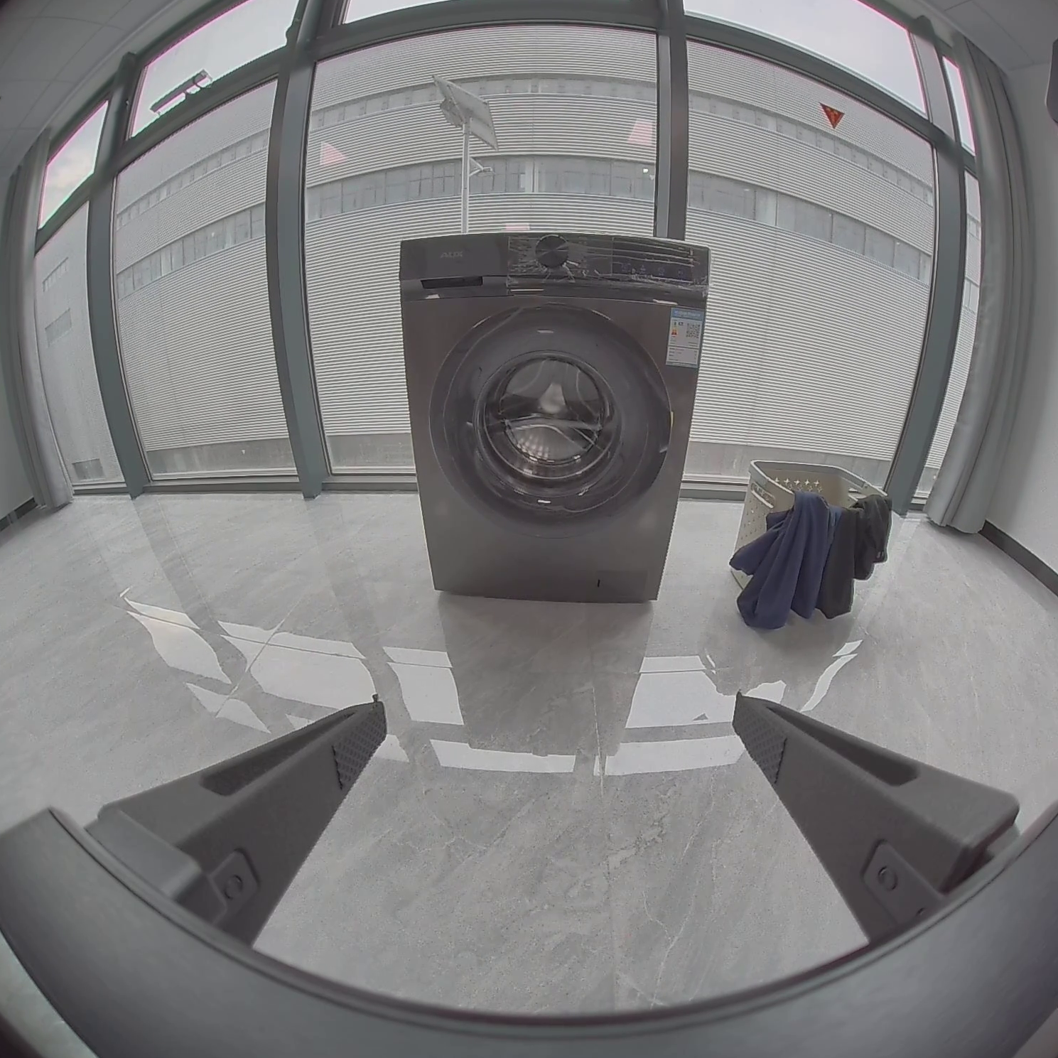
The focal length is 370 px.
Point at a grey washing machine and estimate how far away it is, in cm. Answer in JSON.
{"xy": [549, 352], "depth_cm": 67.0}
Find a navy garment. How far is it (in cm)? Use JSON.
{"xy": [786, 560], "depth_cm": 79.1}
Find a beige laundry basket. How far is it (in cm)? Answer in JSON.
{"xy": [772, 484], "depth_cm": 84.1}
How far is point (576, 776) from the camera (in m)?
0.56
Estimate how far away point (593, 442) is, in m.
0.76
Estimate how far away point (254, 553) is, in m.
1.10
